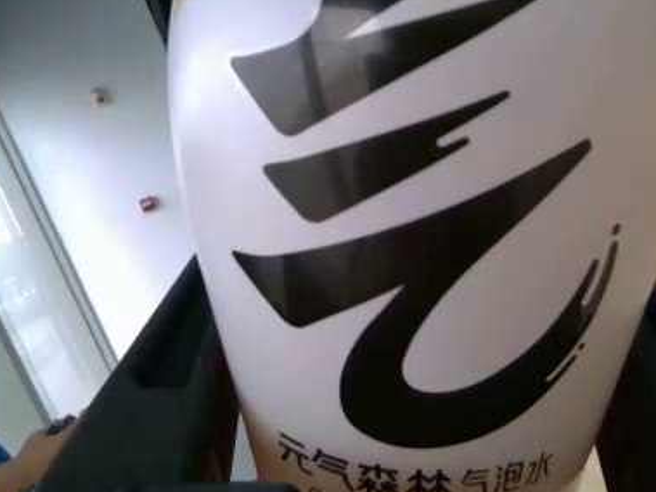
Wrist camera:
The camera is separated from point (343, 432) by 7.6 centimeters.
Measured in 3D, the distance from point (570, 465) to point (379, 444) is 3.1 centimeters.
The camera sees point (379, 444) at a depth of 7.5 centimeters.
The distance of point (532, 485) from point (469, 425) is about 1.8 centimeters.
